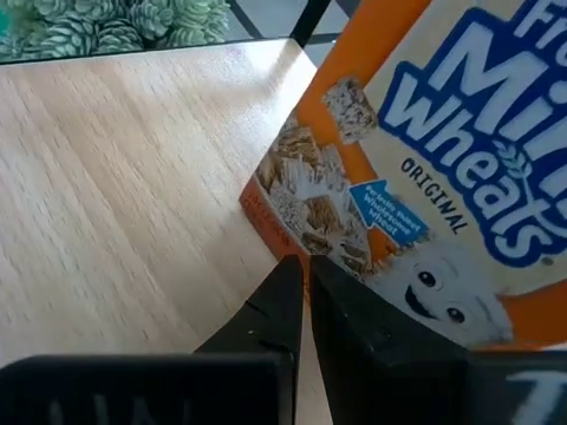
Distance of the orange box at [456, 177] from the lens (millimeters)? 73 mm, roughly.
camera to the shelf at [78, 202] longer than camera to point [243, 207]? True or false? false
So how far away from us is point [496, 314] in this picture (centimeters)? Roughly 7.7 cm.
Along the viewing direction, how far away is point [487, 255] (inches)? It's about 2.9 in away.
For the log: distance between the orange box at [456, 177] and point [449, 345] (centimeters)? Estimated: 3.1 cm.
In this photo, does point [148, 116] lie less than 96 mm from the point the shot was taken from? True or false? false
